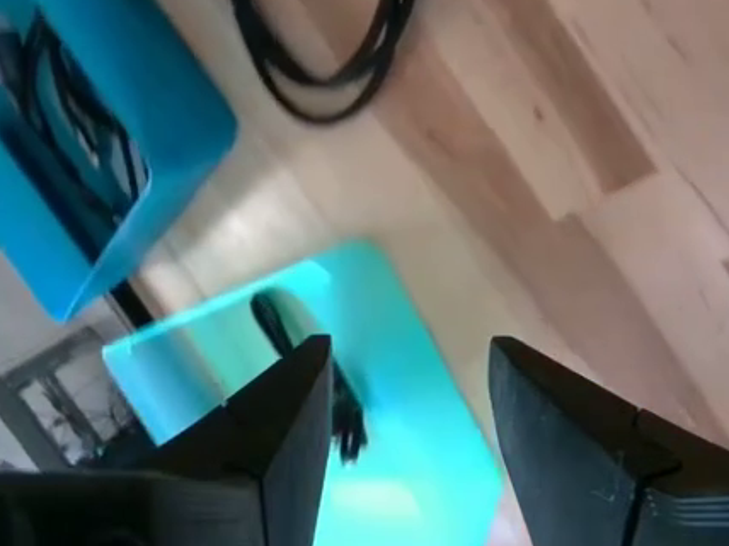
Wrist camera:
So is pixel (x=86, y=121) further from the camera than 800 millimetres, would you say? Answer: no
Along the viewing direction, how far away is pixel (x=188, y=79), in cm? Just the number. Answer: 29.6
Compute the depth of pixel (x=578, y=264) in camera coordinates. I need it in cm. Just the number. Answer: 23.1
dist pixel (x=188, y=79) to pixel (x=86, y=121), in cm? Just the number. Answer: 12.8
